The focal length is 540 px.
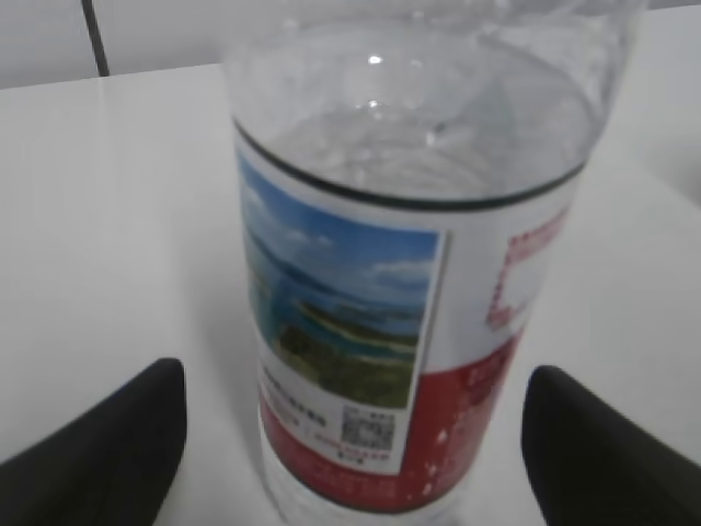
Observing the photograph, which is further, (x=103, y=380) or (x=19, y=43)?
(x=19, y=43)

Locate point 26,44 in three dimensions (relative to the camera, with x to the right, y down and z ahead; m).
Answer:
(-0.228, -0.142, 0.377)

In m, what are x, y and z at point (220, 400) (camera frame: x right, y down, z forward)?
(-0.045, 0.051, 0.181)

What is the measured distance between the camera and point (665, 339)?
24.2cm

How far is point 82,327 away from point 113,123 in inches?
6.03

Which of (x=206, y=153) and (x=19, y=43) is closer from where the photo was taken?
(x=206, y=153)

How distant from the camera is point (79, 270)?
21.6cm

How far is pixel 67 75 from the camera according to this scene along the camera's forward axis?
0.398m

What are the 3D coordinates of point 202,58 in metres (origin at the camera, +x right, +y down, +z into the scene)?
(-0.115, -0.143, 0.410)

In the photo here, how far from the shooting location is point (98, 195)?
0.831 feet

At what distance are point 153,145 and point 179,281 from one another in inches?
4.29

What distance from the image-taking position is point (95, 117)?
0.307 metres

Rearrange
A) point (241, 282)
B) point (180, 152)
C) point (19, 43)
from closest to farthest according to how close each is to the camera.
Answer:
1. point (241, 282)
2. point (180, 152)
3. point (19, 43)

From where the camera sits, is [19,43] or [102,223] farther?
[19,43]

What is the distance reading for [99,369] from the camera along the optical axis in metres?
0.181

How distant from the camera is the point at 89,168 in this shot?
0.269 meters

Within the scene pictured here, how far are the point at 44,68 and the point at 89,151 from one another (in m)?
0.159

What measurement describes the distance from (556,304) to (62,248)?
0.214m

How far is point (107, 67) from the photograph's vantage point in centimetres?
39.7

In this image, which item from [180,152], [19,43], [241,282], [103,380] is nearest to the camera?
[103,380]

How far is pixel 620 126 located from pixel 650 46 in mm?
192

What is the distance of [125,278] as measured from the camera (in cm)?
21.5

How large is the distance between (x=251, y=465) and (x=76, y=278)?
0.342 feet
